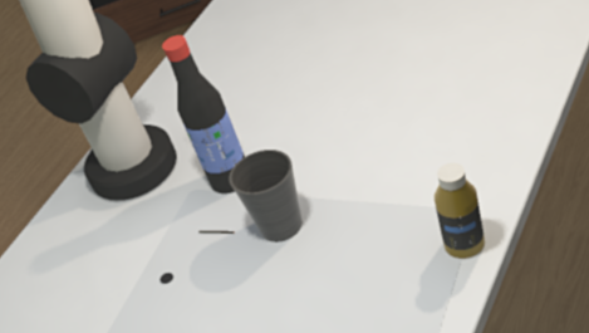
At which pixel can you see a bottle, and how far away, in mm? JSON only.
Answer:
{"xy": [459, 212], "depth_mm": 1008}

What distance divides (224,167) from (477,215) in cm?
36.2

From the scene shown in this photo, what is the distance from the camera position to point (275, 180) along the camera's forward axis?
45.86 inches

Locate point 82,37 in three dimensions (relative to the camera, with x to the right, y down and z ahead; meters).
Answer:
(-0.268, -0.163, 1.159)

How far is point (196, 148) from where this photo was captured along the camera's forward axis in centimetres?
121.0

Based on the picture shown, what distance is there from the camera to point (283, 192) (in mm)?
1098

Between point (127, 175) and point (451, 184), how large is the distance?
1.640ft

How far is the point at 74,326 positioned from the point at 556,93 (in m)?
0.702

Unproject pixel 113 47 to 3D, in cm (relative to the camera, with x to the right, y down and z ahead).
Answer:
(-23.8, -15.6, 120.7)

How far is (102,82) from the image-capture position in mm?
1188

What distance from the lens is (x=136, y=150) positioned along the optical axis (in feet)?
4.222

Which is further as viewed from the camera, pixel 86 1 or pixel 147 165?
pixel 147 165

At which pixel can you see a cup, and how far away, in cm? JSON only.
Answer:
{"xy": [271, 204], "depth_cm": 110.1}

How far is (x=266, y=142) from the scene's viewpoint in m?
1.315

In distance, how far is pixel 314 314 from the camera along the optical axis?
3.451ft

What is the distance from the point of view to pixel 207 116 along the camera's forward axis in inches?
45.93

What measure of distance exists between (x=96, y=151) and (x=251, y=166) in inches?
10.47
